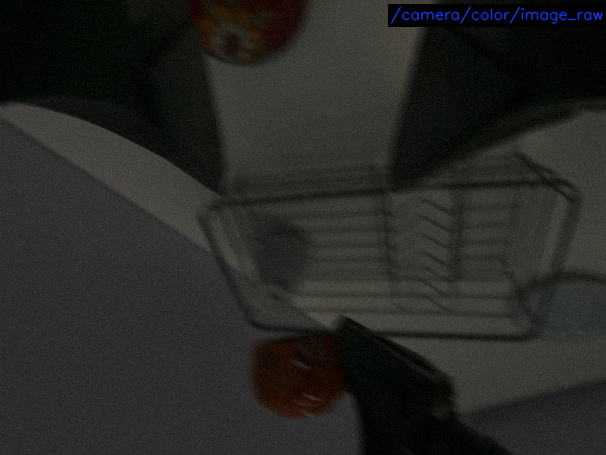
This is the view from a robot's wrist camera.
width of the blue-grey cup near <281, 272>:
8.0 cm
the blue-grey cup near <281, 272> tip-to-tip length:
12.2 cm
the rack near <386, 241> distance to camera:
56.8 cm
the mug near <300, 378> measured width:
7.1 cm
